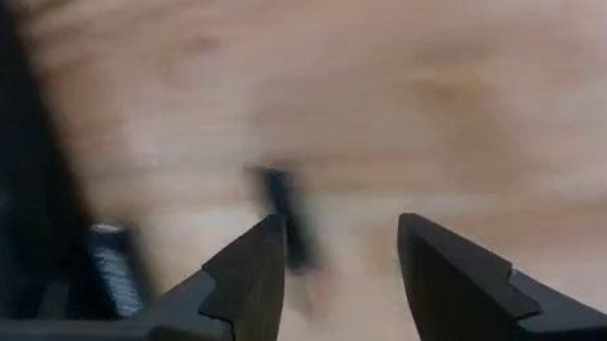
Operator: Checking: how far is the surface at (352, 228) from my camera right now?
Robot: roughly 12.7 cm
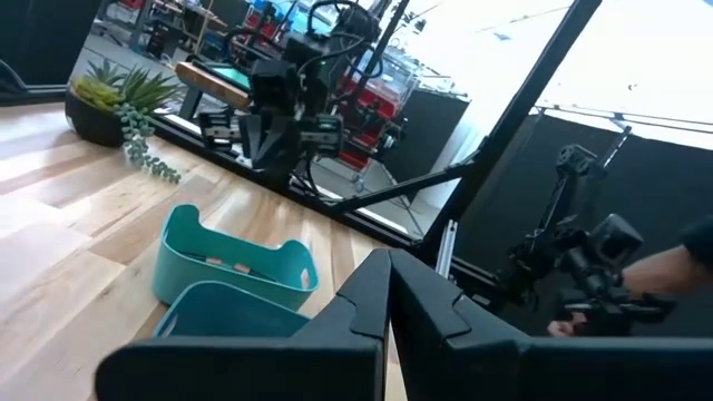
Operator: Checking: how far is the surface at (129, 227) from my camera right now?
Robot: roughly 39.5 cm
